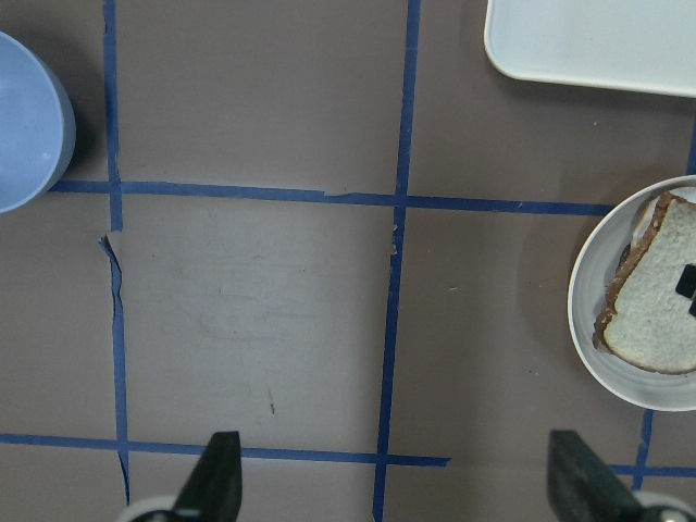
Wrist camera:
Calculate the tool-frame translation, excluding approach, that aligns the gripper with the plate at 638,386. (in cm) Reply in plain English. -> Aligning the claw with the plate at 638,386 in the gripper frame takes 23.6 cm to the right and 8.1 cm down.
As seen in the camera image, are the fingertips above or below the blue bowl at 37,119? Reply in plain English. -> In the camera image, the fingertips are below the blue bowl at 37,119.
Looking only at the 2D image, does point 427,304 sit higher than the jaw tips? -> Yes.
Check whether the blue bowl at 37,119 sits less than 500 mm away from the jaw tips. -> Yes
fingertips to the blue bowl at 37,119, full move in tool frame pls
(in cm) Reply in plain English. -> The hand-frame displacement from the fingertips to the blue bowl at 37,119 is 26.7 cm to the left, 14.5 cm up and 26.0 cm forward.
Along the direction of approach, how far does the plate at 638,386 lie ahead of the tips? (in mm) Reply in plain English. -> In the gripper's forward direction, the gap from the tips to the plate at 638,386 measures 271 mm.
